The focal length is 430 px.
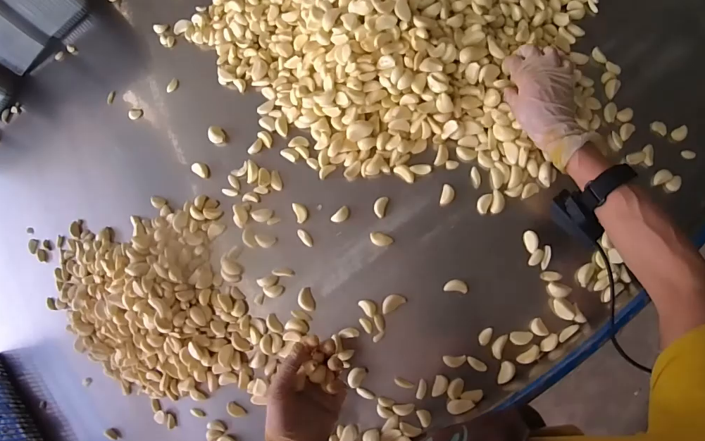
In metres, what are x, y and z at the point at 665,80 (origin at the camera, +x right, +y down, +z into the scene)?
(0.499, -0.202, 0.531)

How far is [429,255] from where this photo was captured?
21.14 inches

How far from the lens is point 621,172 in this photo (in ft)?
1.29

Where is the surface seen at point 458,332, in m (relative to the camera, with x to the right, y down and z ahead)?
(0.126, 0.141, 0.512)

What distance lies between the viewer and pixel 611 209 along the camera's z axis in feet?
1.25

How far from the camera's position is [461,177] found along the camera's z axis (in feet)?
1.80

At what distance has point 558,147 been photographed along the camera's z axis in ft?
1.38

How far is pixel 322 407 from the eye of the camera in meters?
0.46

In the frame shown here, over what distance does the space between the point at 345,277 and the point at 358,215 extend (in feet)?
0.27

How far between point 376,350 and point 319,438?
0.467 ft

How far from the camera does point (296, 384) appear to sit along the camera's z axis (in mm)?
445

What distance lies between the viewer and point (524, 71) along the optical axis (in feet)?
1.50

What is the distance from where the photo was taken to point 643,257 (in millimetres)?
347

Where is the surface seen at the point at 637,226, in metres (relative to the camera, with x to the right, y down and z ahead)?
(0.272, 0.017, 0.353)

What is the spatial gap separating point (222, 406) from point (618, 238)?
53.9cm
